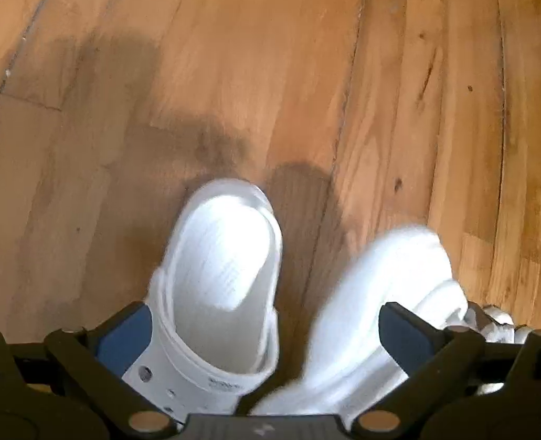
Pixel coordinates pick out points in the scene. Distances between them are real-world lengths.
- line length pixel (311,321) to pixel (172,177): 0.193 meters
- the wood floor seen at (205,49) depth (from camera): 0.345 meters
